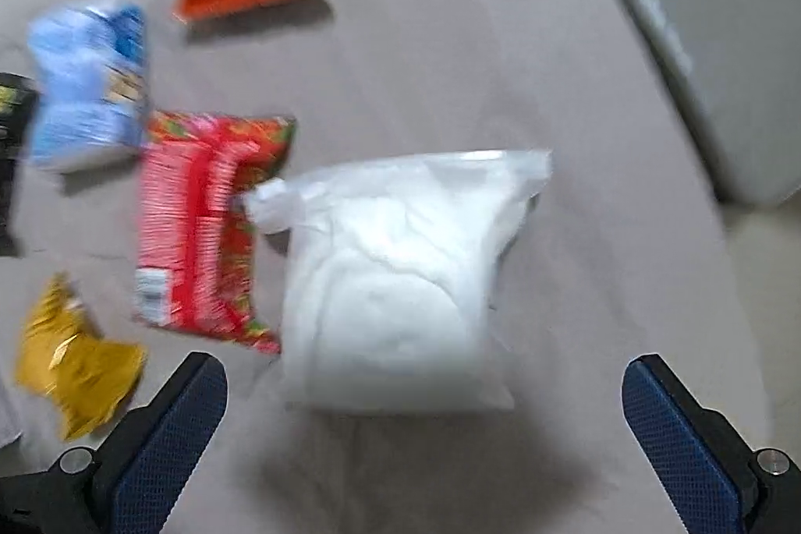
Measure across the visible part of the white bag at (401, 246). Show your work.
Real size ≈ 11.5 cm
Endpoints: (398, 157), (409, 413)
Size in the image = √((409 - 398)² + (413 - 157)²) = 256 px
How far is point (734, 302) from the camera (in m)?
0.237
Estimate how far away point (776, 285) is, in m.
0.904
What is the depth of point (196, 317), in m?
0.209
